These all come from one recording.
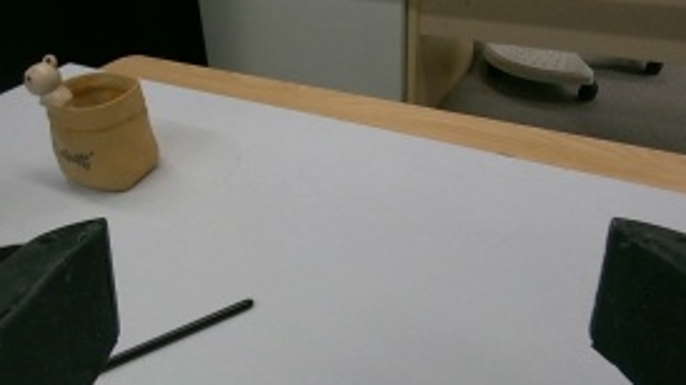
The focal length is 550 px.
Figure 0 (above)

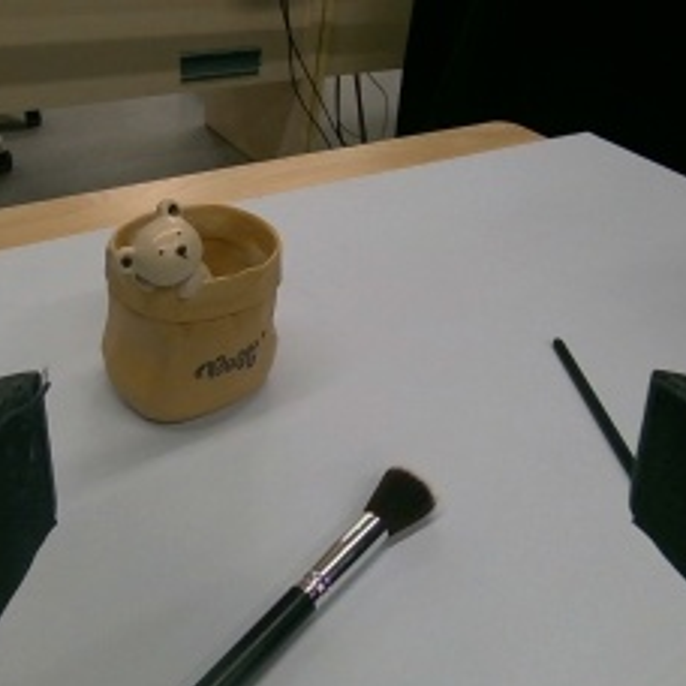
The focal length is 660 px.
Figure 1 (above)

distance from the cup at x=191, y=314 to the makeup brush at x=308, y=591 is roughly 11.9 cm
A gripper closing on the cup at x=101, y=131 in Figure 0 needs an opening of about 7.9 cm.
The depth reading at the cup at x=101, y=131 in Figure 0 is 41.3 cm.
